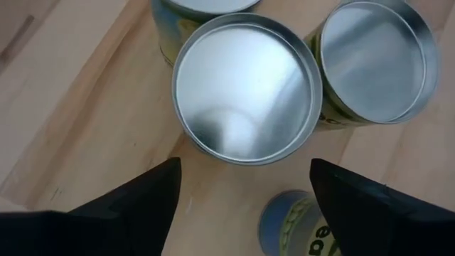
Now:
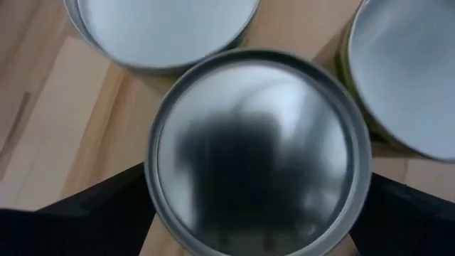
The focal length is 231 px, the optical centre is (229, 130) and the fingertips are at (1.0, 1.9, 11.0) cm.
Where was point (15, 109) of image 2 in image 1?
[14, 29]
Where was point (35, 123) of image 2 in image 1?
[35, 47]
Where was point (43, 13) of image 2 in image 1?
out of view
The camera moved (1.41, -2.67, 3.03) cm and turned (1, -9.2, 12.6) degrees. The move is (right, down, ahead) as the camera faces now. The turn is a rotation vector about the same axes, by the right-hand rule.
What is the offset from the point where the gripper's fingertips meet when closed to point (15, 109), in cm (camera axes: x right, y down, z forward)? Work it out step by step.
In image 1: (14, 29)
Lens distortion: small
Corrected for the turn = (14, 29) rotated by (-1, 9.2, -12.6) degrees = (62, 85)
Parallax in x = 62 - 15 = 47 px
Pixels from centre = 62 - 229 = -167 px
Depth = (focal length * move right - pixels from centre * move ahead) / parallax = (231 * 1.41 - (-167) * 3.03) / 47 = (325.71 - (-506.01)) / 47 = 831.72 / 47 = 17.7 cm
Right of the camera ~ -16.6 cm
Down from the camera ~ -1.6 cm
From the fingertips = (right, down, depth) - fingertips = (-16.6, -1.6, 17.7) - (1.0, 1.9, 11.0) = (-17.6, -3.5, 6.7) cm
If I closed now, would that point be between the fingertips? no
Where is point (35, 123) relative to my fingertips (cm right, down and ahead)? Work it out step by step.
In image 1: (35, 47)
Lens distortion: small
Corrected for the turn = (35, 47) rotated by (-1, 9.2, -12.6) degrees = (81, 96)
Parallax in x = 81 - 35 = 46 px
Pixels from centre = 81 - 229 = -148 px
Depth = (focal length * move right - pixels from centre * move ahead) / parallax = (231 * 1.41 - (-148) * 3.03) / 46 = (325.71 - (-448.44)) / 46 = 774.15 / 46 = 16.8 cm
Right of the camera ~ -14.3 cm
Down from the camera ~ -0.5 cm
From the fingertips = (right, down, depth) - fingertips = (-14.3, -0.5, 16.8) - (1.0, 1.9, 11.0) = (-15.3, -2.4, 5.8) cm
If I closed now, would that point be between the fingertips? no
